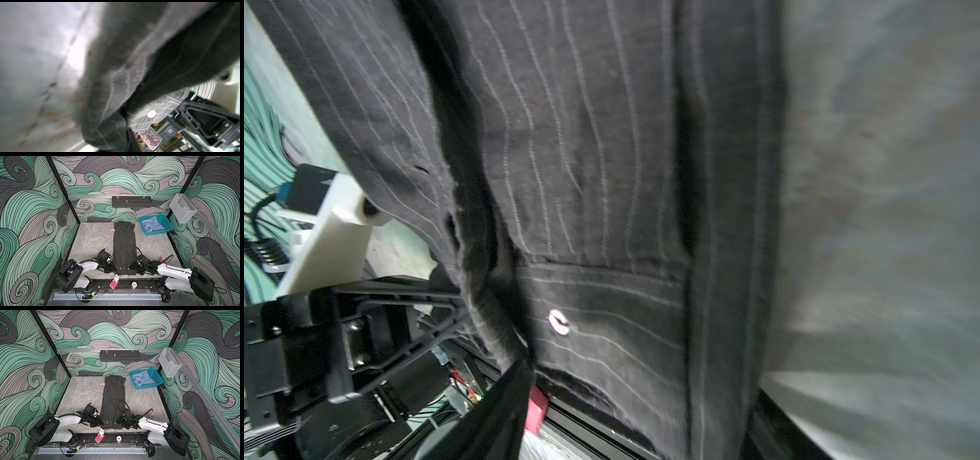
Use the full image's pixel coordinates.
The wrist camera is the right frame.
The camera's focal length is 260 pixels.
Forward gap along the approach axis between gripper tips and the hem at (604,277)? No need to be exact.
Something like 1 cm.
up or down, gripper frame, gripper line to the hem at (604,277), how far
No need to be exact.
Roughly 3 cm up.
